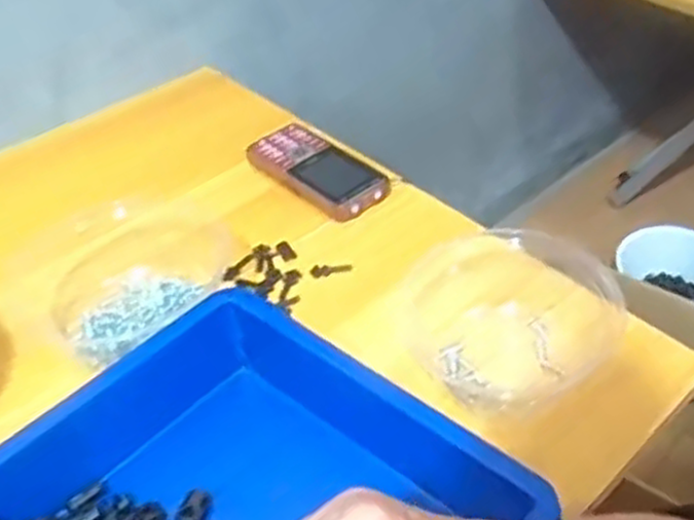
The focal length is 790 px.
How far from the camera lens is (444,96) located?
3.995 ft

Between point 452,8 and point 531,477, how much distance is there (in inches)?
35.56

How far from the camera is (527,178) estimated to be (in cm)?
132.3

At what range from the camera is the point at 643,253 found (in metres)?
1.214

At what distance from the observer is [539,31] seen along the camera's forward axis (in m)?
1.188

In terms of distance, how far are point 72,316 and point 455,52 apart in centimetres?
78.2

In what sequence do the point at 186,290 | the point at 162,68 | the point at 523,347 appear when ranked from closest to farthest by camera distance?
the point at 523,347 < the point at 186,290 < the point at 162,68

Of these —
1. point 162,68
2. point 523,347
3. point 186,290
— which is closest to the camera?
point 523,347

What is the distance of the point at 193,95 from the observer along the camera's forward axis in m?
0.816

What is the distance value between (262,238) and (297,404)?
6.88 inches

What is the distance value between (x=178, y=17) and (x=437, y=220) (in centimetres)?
37.1

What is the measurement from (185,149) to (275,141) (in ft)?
0.498

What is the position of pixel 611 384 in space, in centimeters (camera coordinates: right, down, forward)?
(15.8, 7.5, 45.3)

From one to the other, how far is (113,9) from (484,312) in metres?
0.495

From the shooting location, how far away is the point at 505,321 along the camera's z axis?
51.0cm

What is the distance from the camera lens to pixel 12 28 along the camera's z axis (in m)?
0.748

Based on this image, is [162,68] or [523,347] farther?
[162,68]

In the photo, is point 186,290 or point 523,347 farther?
point 186,290

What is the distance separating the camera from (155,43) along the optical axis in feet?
2.692

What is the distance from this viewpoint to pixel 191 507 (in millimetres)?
449

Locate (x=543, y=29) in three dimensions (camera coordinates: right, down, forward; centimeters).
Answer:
(31.2, -36.5, 119.5)

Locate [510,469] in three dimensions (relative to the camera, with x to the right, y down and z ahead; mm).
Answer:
(82, 103, 387)
